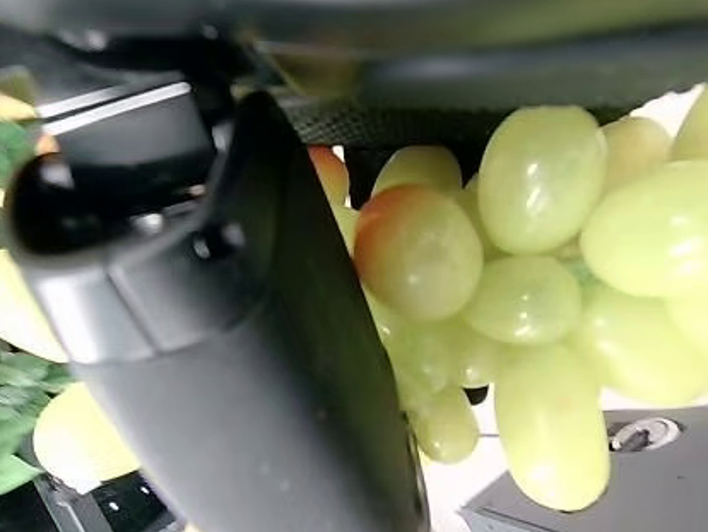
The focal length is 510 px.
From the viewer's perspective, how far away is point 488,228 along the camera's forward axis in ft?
0.32

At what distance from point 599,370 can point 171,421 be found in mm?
78

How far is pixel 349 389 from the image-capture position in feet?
0.23

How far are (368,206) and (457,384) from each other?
0.140ft

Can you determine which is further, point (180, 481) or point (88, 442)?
point (88, 442)

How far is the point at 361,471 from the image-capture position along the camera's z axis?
76mm

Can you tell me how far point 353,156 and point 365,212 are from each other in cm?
3.6

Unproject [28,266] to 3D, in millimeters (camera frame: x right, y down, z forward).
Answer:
(-31, 0, 52)

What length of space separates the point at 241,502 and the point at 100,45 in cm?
5.6

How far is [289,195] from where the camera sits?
0.06m

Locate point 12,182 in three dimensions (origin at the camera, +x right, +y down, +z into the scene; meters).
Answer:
(-0.037, -0.009, 0.060)

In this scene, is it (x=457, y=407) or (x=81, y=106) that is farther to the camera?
(x=457, y=407)

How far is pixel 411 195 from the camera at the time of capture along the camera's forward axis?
0.09 meters

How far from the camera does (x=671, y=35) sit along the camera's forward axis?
4.8 centimetres

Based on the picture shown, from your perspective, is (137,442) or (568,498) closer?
(137,442)

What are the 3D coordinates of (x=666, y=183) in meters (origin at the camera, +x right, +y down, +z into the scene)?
(0.050, -0.013, 0.081)

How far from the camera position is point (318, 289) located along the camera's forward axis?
2.60 inches

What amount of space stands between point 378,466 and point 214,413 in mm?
31

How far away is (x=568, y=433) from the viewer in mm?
93

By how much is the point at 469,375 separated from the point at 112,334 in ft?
0.24

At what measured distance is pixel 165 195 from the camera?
0.06 meters
